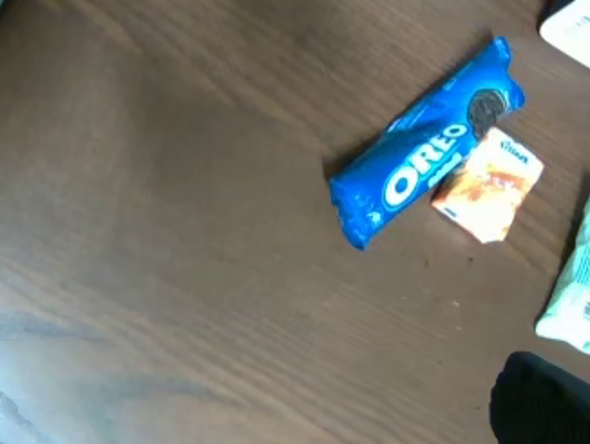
What's the z-distance of the blue packet at 429,138 from the camera in centimetres? Format: JSON
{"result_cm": 41.2}
The blue packet at 429,138 — how wide is it in reality in centimetres? Format: JSON
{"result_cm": 5.4}
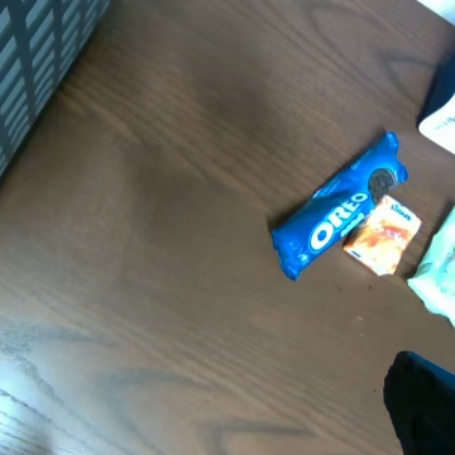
What's the z-distance of the blue packet at 341,202 from the camera in centimetres? Format: JSON
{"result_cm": 41.2}
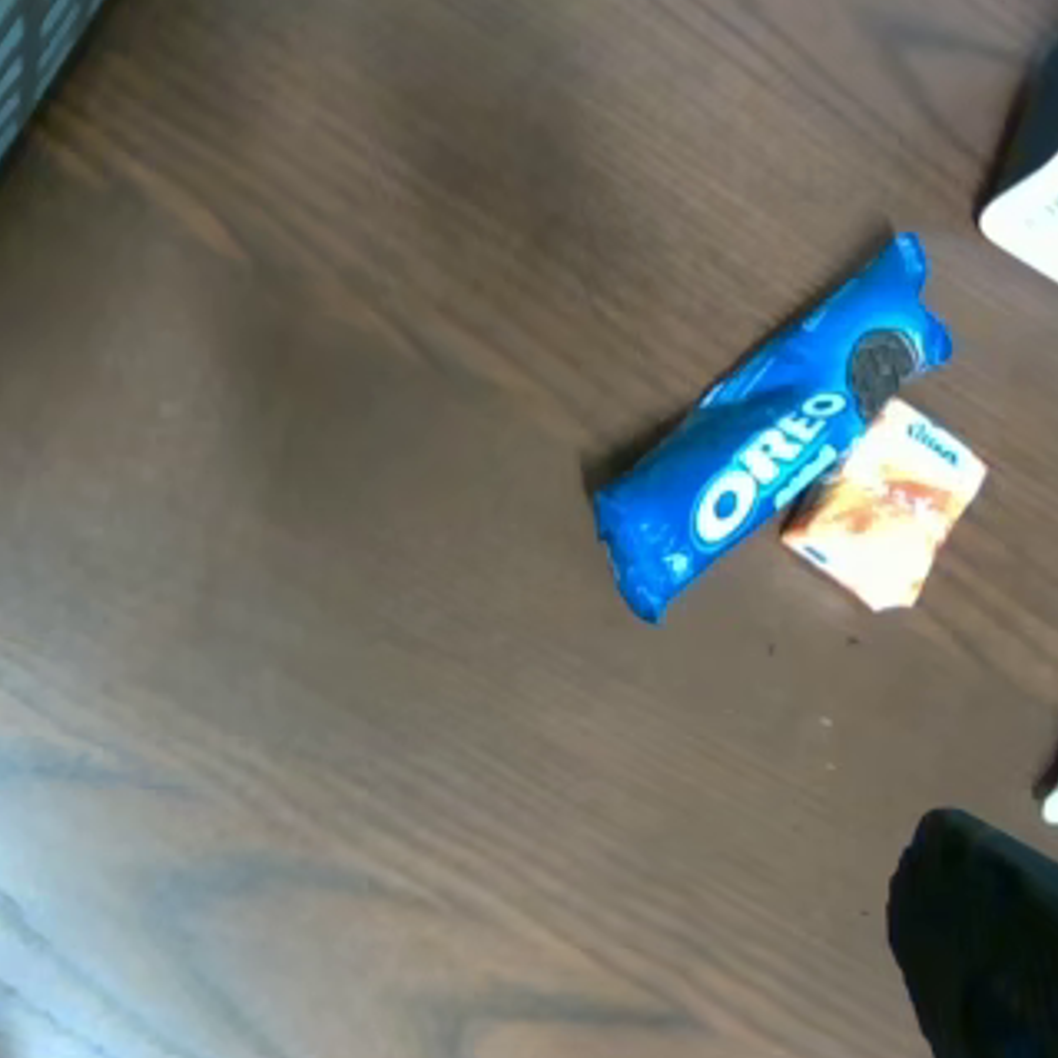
What's the z-distance of the blue packet at 777,422 from the camera in centimetres? Format: JSON
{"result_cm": 41.1}
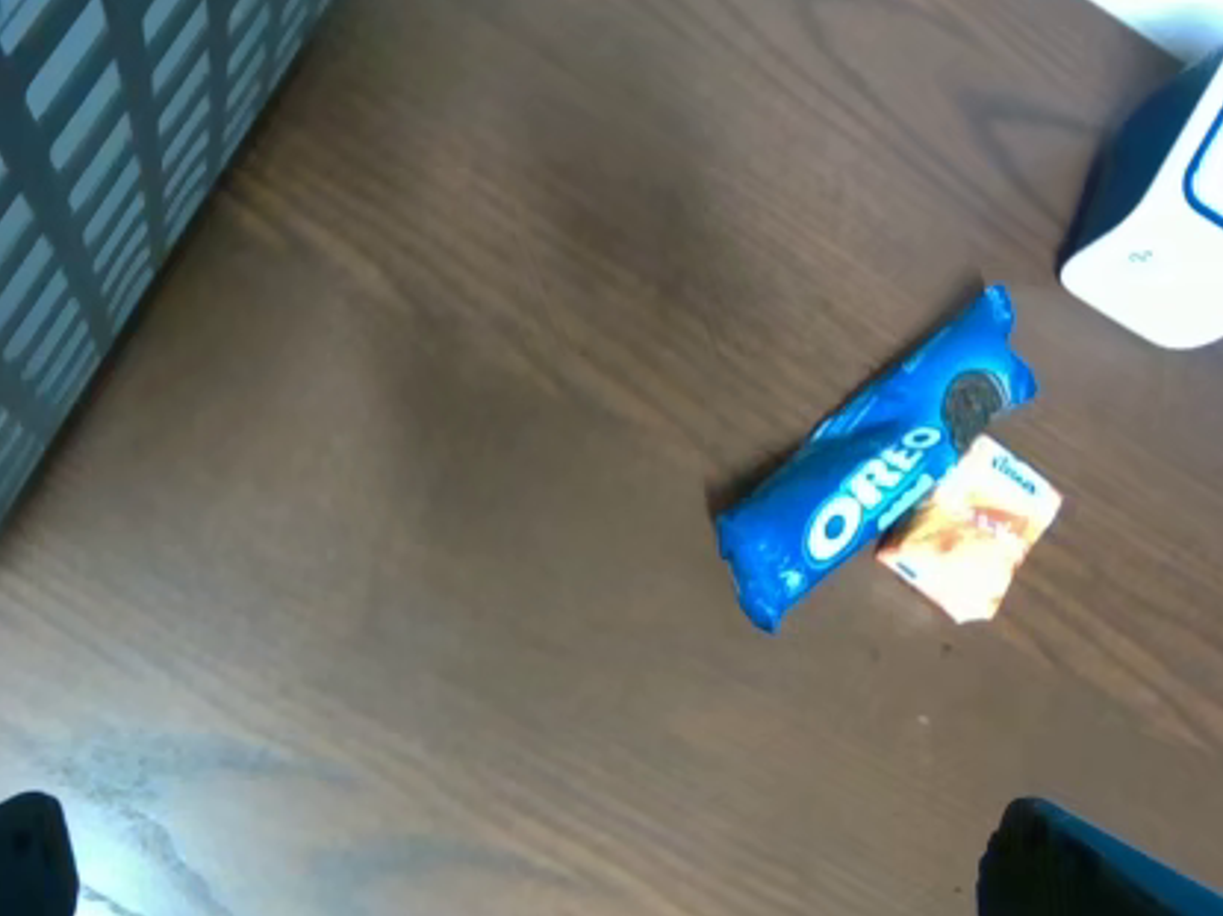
What's the z-distance of the blue packet at 885,446 from the camera in centimetres? Format: JSON
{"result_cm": 41.3}
